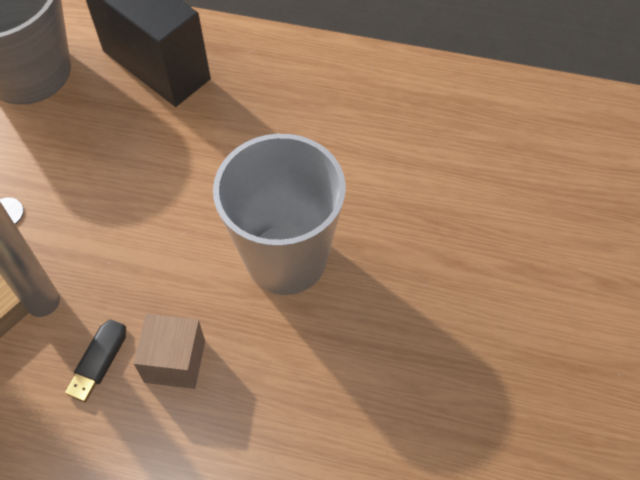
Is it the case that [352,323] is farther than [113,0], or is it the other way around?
[113,0]

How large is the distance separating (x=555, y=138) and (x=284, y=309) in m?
0.211

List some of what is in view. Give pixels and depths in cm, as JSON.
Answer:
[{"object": "box", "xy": [154, 43], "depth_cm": 52.3}, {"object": "plug", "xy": [97, 359], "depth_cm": 47.6}]

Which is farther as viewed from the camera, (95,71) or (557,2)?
(557,2)

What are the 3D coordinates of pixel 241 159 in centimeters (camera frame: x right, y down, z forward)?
(-4.2, -4.3, 46.2)

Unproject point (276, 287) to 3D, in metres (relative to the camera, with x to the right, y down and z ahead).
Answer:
(-0.025, 0.027, 0.491)

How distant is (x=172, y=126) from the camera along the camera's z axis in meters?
0.565

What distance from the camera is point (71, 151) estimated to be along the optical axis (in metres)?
0.556

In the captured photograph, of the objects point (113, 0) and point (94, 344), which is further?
point (113, 0)

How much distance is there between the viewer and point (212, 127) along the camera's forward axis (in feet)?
1.849

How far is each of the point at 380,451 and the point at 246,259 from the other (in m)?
0.126

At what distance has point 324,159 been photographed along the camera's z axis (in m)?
0.459

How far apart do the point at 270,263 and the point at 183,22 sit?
171 mm

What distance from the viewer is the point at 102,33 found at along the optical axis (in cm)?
57.3

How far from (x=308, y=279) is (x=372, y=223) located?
6.3 cm

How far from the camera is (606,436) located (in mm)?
459

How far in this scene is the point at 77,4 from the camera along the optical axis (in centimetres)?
62.0

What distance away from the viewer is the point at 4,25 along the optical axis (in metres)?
0.585
